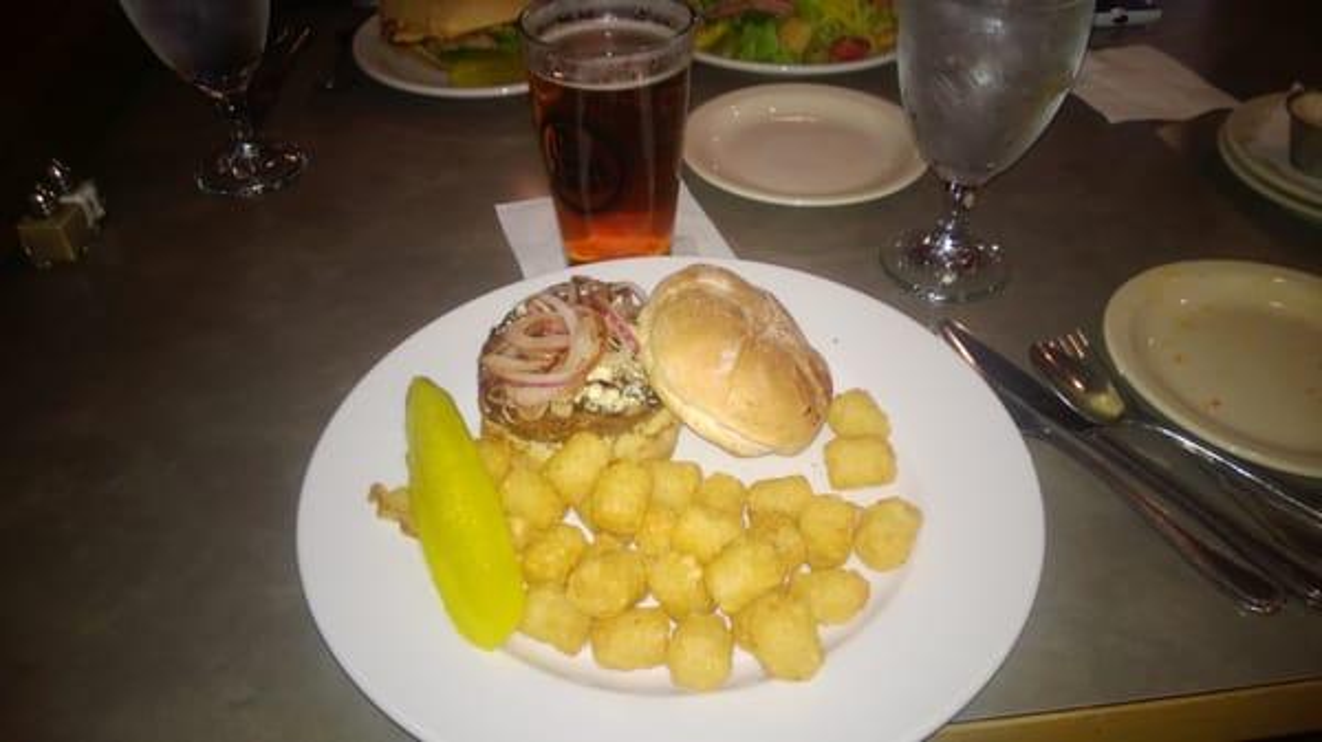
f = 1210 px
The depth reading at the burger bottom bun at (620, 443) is 0.538 meters.
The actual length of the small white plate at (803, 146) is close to 0.143 meters.
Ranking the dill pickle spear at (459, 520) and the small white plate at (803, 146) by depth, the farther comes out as the small white plate.
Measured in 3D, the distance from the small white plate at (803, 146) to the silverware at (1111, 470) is 0.314 meters.
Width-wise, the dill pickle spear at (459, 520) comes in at 0.032 meters.
